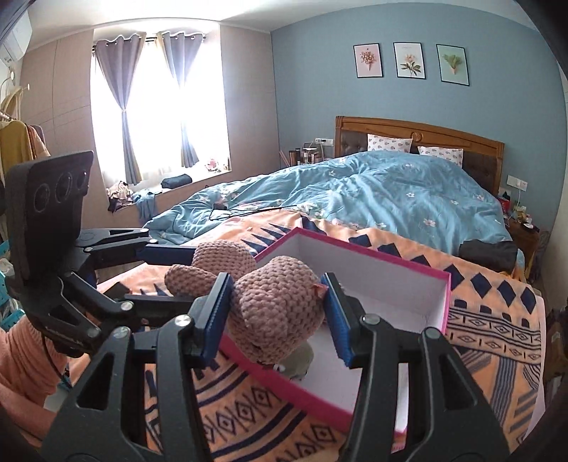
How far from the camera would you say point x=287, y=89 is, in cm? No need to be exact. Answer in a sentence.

The distance between the lens and point x=287, y=89 is 229 cm.

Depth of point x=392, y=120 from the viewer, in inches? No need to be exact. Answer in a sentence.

The camera is separated from point x=392, y=120 by 60 in.

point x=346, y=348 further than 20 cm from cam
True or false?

false

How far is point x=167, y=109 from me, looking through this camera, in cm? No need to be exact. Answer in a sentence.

Point x=167, y=109 sits 190 cm from the camera.

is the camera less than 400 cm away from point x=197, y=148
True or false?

true

